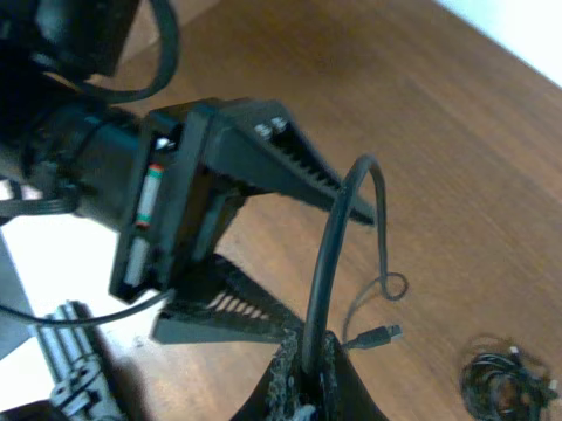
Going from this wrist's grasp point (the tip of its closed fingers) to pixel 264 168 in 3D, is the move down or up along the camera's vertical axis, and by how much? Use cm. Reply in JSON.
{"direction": "up", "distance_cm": 5.1}

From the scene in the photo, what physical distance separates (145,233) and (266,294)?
81 mm

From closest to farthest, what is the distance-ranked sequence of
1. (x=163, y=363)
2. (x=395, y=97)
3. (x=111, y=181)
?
1. (x=111, y=181)
2. (x=163, y=363)
3. (x=395, y=97)

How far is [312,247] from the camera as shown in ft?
1.693

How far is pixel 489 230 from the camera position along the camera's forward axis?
1.548 ft

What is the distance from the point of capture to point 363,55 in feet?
2.046

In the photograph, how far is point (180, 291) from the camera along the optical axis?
0.670 feet

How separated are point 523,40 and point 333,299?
0.480 meters

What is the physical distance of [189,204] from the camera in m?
0.167

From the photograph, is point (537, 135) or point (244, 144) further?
point (537, 135)

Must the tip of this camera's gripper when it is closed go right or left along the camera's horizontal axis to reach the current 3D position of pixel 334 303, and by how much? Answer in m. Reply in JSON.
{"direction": "right", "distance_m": 0.060}

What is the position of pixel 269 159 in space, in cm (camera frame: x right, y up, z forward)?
(-0.4, 2.0, 15.1)

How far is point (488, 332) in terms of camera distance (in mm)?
428

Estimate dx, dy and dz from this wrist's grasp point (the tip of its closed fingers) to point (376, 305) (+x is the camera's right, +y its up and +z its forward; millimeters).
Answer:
(112, -85, 374)

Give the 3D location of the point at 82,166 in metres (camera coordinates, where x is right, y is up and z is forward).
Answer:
(-0.089, 0.020, 0.180)

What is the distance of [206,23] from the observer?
2.390 ft

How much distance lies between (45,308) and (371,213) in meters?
0.567

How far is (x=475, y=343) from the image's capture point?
426mm

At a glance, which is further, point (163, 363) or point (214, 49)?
point (214, 49)

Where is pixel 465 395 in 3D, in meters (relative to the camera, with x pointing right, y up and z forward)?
(0.206, -0.207, 0.405)

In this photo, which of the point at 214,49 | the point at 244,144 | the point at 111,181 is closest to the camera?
the point at 244,144

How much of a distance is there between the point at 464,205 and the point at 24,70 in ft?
1.577

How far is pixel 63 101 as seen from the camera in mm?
186

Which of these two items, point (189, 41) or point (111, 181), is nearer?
point (111, 181)

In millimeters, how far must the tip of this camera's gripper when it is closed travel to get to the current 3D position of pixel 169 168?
99

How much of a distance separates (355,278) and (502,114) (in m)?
0.329

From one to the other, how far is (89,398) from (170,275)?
15.09 inches
